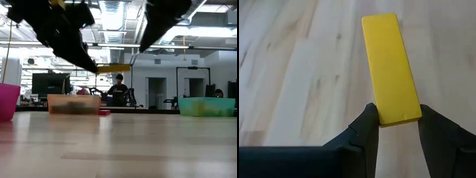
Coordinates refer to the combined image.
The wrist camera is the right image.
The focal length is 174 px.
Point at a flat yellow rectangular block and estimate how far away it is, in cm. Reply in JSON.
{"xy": [390, 70], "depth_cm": 10.6}
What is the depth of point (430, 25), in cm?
26.9
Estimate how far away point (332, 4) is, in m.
0.312
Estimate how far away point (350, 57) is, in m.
0.255
